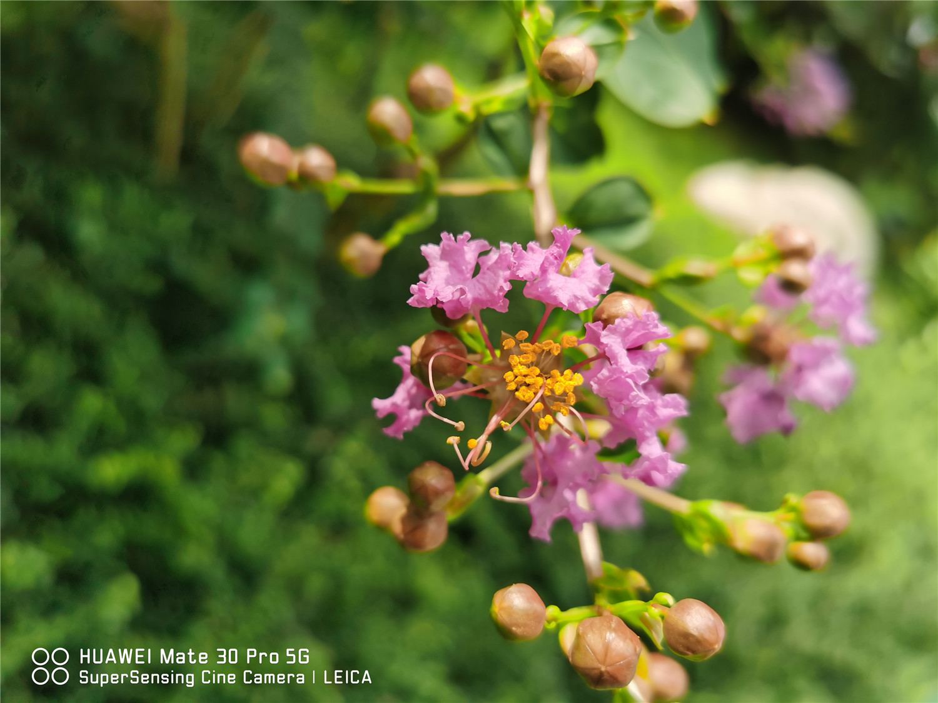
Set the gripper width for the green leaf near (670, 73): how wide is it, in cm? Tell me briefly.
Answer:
Around 1.9 centimetres, I'd say.
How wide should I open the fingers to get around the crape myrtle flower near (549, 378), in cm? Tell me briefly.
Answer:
Approximately 3.0 centimetres.
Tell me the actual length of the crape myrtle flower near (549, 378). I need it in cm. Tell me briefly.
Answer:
Best guess, 4.2 centimetres.
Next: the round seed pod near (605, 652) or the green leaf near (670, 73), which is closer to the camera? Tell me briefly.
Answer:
The round seed pod is nearer.
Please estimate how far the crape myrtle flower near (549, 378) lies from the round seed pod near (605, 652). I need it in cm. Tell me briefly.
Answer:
approx 3.3 centimetres
